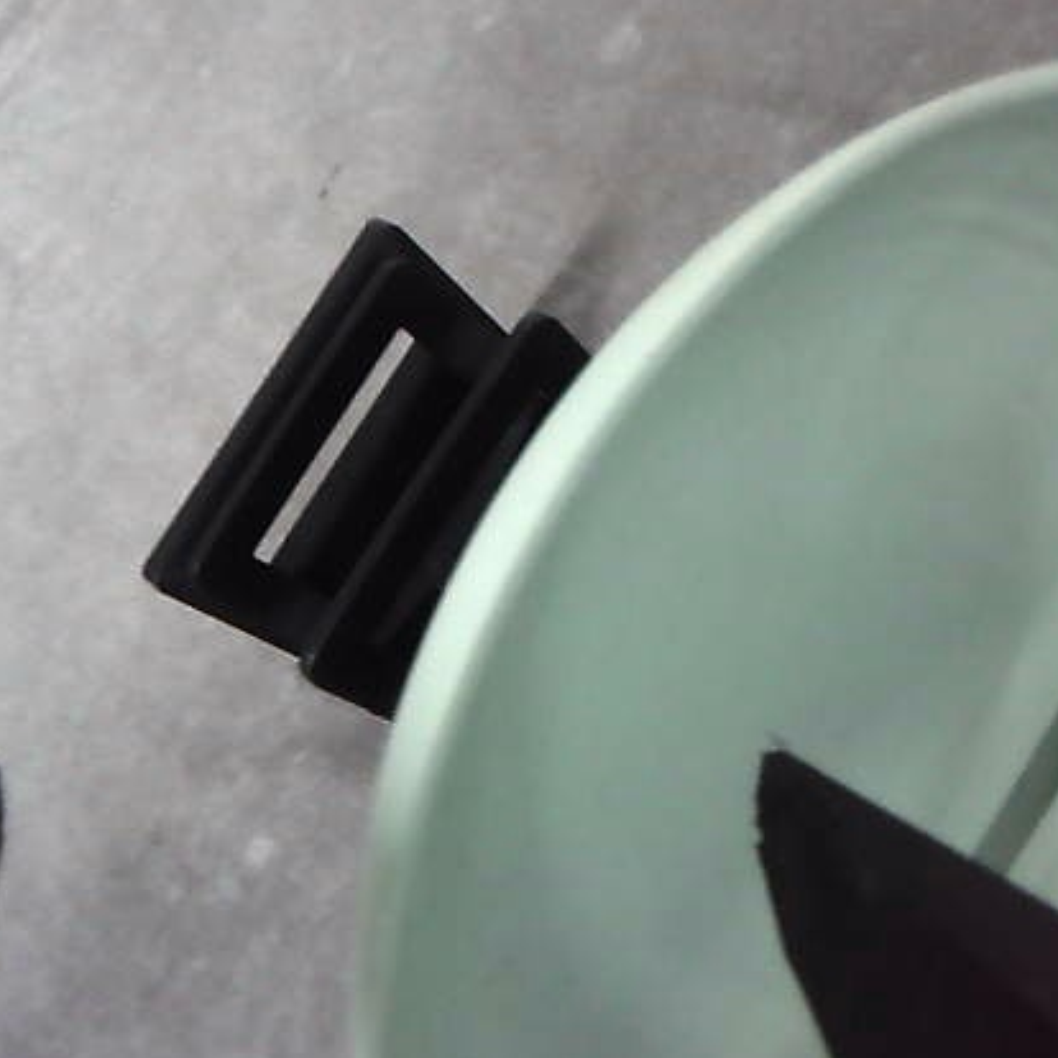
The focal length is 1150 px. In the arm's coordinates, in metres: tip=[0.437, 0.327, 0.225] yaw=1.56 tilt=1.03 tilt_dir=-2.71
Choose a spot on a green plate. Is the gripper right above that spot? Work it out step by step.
Green plate: at (842, 514)
Spot straight below the gripper: (485, 838)
Offset right in the picture: about 0.042 m
Offset up in the picture: about 0.046 m
Picture right, in the arm's axes = (cos(yaw), sin(yaw)) = (cos(1.56), sin(1.56)) = (0.011, 1.000)
Picture up, in the arm's axes = (-sin(yaw), cos(yaw)) = (-1.000, 0.011)
Move = offset right * picture right + offset up * picture up = 0.042 * (0.011, 1.000) + 0.046 * (-1.000, 0.011) = (-0.046, 0.043) m
Goal = tip + move = (0.437, 0.327) + (-0.046, 0.043) = (0.391, 0.370) m
Length of the move = sqrt((-0.046)^2 + 0.043^2) = 0.063 m
Lined up (within 0.02 m)? 0.063 >= 0.02, so no
